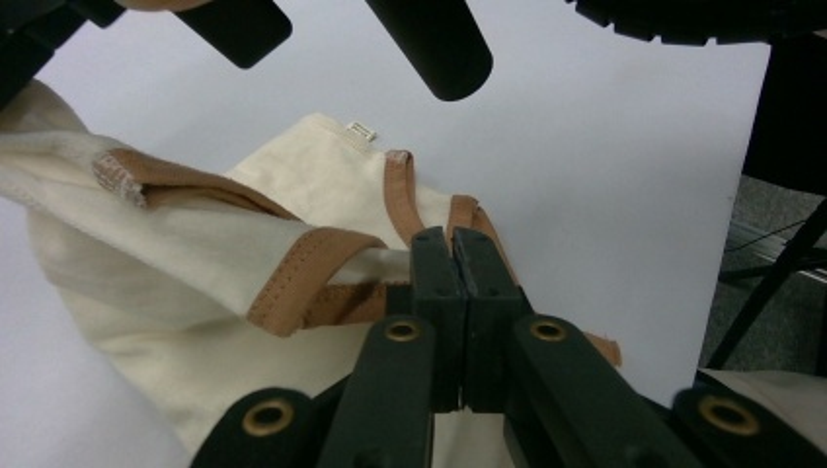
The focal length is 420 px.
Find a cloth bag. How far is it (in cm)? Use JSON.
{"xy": [205, 266], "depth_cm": 9.4}
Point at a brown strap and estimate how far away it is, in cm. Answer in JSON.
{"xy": [400, 186], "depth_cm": 21.8}
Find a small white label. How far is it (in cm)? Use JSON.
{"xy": [354, 125], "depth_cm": 26.2}
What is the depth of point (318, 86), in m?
0.289
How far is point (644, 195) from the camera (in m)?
0.241
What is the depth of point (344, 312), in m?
0.123
